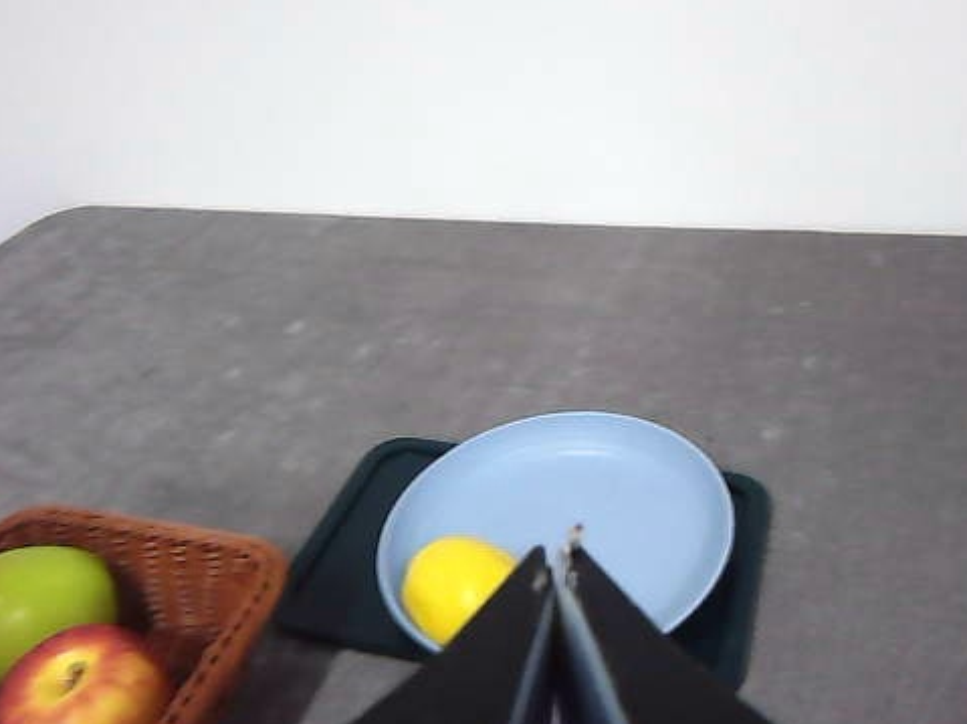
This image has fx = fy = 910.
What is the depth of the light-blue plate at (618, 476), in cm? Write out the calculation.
Actual size ≈ 19.7 cm
Edges: (380, 541), (732, 511)
Size in pixels = √((732 − 380)² + (541 − 511)²) = 353 px
Distance = focal length × actual size ÷ size in pixels = 910 × 19.7 ÷ 353 = 50.8 cm
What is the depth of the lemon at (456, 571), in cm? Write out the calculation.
Actual size ≈ 5.2 cm
Edges: (413, 618), (484, 542)
Size in pixels = √((484 − 413)² + (618 − 542)²) = 104 px
Distance = focal length × actual size ÷ size in pixels = 910 × 5.2 ÷ 104 = 45.5 cm
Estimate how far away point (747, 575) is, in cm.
49.6
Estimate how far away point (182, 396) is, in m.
0.703
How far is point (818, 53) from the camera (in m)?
0.712
